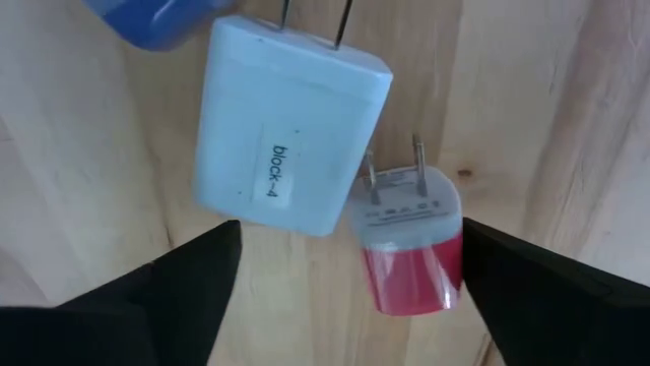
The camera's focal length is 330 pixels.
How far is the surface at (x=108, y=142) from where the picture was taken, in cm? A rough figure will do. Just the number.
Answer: 11
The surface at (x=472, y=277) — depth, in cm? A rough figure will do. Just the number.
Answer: 10
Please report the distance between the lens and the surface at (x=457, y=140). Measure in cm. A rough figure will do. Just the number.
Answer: 10
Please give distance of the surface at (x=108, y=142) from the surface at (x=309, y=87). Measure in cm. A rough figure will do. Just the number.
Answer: 8
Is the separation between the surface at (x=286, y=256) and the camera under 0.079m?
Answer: no
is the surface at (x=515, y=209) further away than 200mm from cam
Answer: no
